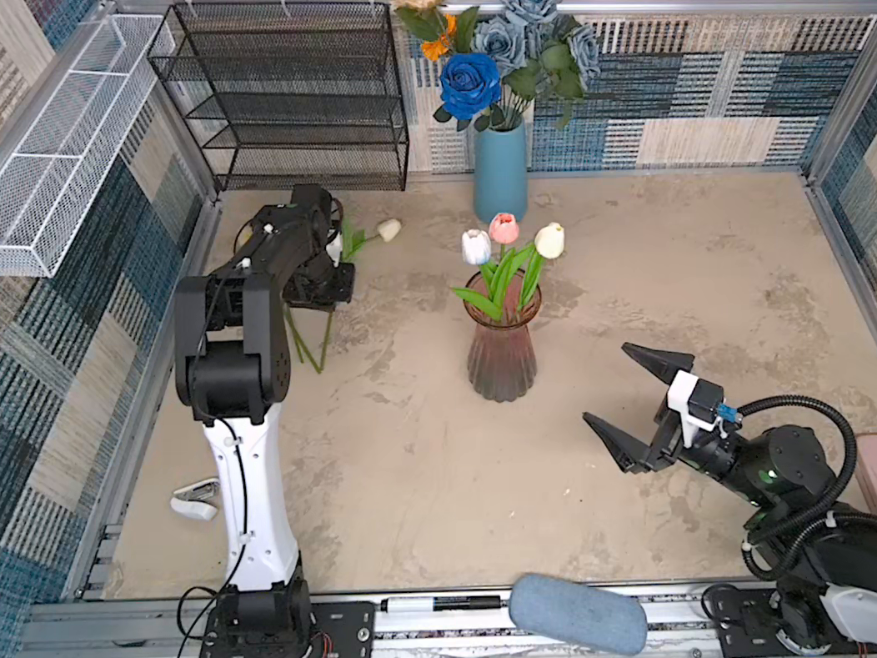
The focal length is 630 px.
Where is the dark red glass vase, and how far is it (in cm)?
(502, 369), 87.0 cm
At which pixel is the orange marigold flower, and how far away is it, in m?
(433, 50), 0.960 m
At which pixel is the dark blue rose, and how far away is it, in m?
(472, 82), 0.717 m
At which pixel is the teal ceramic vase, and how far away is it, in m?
(501, 168), 1.068 m
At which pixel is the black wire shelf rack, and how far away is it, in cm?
(275, 97), 112.8 cm
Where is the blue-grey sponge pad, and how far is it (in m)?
(603, 620), 0.730 m
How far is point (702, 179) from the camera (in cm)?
124.6
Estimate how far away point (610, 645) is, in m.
0.718
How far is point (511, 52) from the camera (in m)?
0.907
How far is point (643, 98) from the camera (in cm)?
116.3
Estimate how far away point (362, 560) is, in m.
0.802
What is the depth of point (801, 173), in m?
1.283
